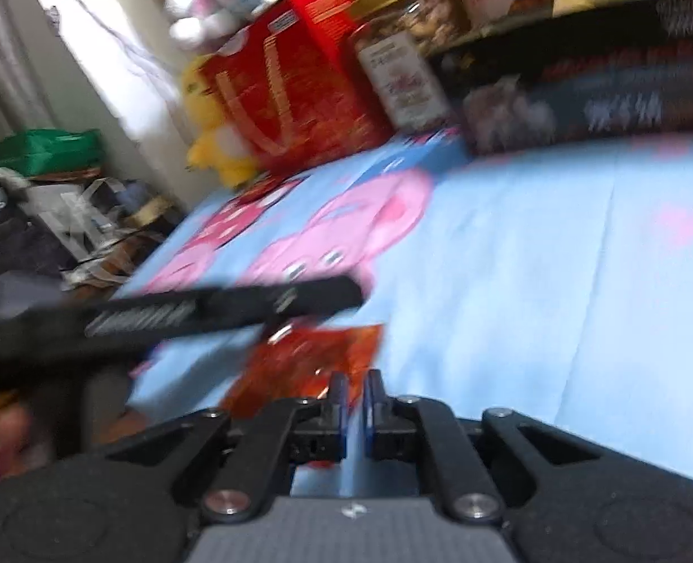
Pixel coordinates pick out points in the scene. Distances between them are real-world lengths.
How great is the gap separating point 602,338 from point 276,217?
1.142 ft

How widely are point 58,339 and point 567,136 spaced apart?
28.3cm

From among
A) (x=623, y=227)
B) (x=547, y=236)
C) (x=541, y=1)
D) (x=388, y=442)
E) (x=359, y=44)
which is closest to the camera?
(x=388, y=442)

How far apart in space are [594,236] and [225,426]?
16.4cm

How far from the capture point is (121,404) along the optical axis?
0.16m

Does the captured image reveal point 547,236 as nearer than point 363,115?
Yes

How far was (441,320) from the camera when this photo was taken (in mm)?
177

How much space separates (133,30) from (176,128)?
0.843ft

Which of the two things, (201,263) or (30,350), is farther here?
(201,263)

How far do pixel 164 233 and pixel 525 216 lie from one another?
0.73 meters

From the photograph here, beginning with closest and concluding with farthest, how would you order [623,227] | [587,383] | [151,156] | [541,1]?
[587,383]
[623,227]
[541,1]
[151,156]

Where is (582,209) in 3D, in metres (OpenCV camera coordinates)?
(0.114, -0.035, 0.179)

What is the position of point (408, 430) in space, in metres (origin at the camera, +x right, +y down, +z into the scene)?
(0.014, 0.034, 0.090)

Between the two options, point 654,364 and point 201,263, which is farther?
point 201,263

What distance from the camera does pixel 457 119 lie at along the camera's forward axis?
0.27 m

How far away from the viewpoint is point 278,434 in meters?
0.08

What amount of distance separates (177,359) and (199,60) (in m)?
0.43

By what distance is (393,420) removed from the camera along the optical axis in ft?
0.31

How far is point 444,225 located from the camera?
23.7 cm

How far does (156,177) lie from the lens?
794 millimetres

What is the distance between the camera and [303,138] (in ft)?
1.61

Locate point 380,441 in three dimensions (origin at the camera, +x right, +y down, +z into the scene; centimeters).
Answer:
(0.8, 3.6, 9.1)

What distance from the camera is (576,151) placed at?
0.22 m
